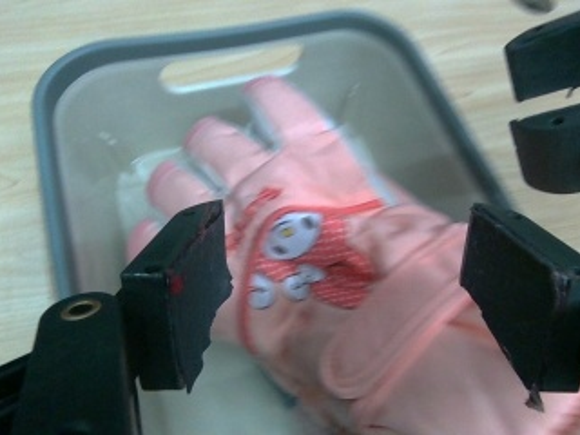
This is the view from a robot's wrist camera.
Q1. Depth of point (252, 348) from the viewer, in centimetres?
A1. 14.8 cm.

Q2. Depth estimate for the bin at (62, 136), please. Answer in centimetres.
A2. 18.9 cm.

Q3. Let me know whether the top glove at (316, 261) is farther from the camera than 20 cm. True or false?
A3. False.

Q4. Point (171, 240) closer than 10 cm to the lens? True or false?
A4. True.

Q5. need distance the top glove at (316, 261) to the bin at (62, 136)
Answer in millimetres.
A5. 136 mm.

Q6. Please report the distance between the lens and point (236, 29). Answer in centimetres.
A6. 21.0 cm.

